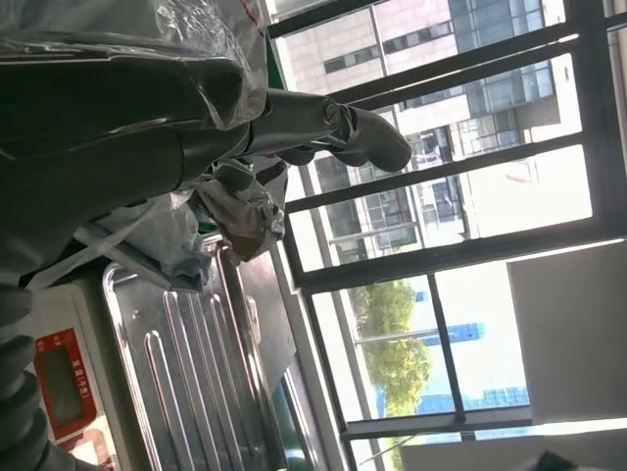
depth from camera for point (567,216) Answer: Approximately 230.0 centimeters
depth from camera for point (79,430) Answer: Approximately 26.2 centimeters
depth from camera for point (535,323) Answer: Approximately 238.5 centimeters
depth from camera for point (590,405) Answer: Approximately 233.1 centimeters
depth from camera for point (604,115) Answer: Approximately 209.9 centimeters
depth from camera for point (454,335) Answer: Approximately 274.8 centimeters
